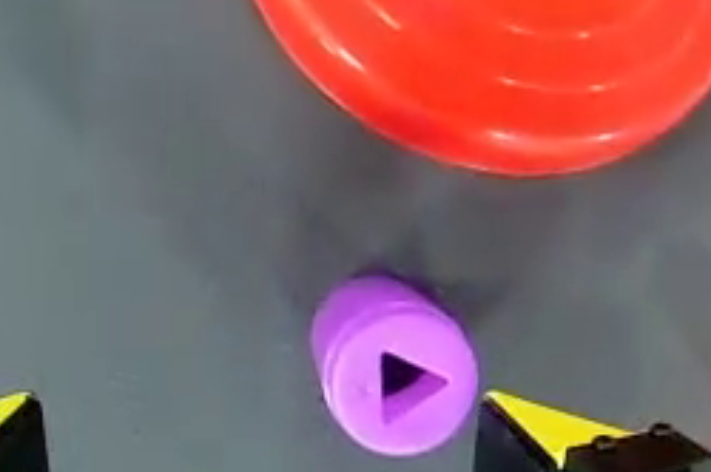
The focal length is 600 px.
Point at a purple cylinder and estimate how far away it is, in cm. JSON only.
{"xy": [393, 362], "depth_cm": 11.5}
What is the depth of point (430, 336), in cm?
10.9
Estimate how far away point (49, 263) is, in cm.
17.0
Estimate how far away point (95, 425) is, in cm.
16.6
